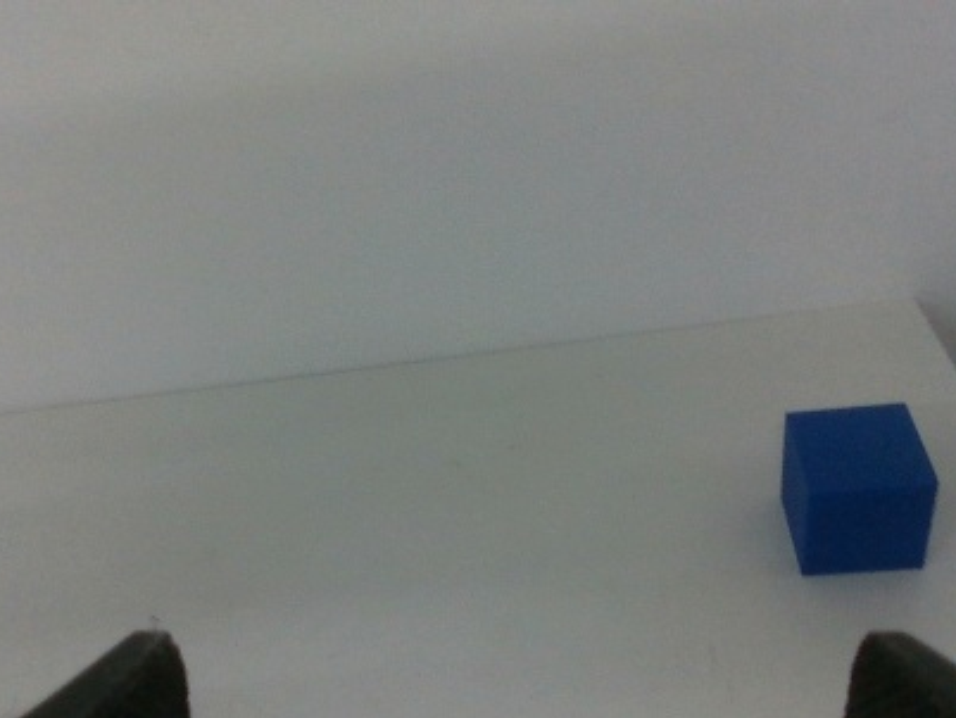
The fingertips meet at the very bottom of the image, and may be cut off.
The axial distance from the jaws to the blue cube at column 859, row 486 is 30.3cm.
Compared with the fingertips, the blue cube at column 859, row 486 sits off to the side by 15.5cm right.
